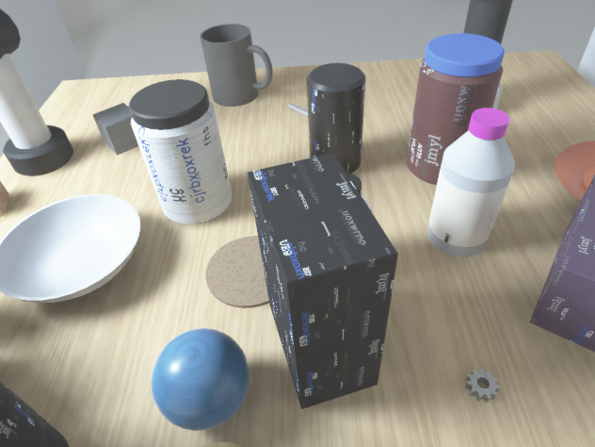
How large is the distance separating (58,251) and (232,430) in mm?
284

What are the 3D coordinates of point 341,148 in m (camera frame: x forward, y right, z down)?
(0.511, 0.052, -0.088)

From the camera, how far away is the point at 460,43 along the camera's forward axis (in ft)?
1.468

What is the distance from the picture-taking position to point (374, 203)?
0.507m

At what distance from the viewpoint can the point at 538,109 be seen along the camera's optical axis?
2.070 feet

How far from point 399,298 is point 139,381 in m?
0.241

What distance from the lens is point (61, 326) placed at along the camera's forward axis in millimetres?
408

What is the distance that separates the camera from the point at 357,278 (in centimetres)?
24.5

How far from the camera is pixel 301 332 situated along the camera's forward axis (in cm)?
26.5

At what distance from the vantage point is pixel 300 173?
295 mm

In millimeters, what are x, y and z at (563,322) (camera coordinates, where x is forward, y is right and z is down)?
(361, 221, 82)

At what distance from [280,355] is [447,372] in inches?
5.49

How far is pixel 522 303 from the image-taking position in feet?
1.308

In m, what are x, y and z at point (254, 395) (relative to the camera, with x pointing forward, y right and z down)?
(0.351, -0.035, 0.139)

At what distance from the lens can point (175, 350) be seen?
1.004 ft

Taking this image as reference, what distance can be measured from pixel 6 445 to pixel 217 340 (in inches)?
5.32
